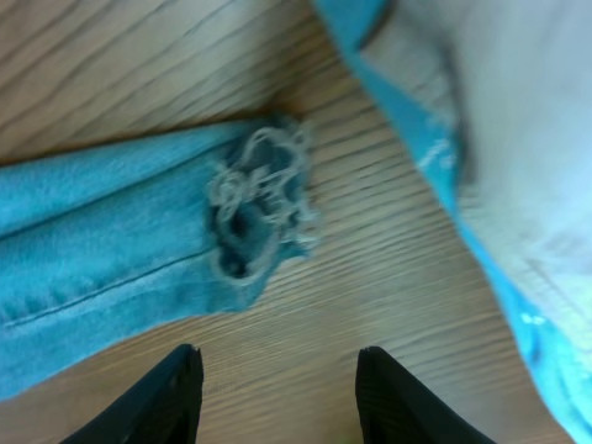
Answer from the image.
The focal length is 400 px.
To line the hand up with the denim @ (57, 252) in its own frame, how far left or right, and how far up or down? 11.4 cm to the left, 2.9 cm down
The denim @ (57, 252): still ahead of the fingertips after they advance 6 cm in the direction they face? Yes
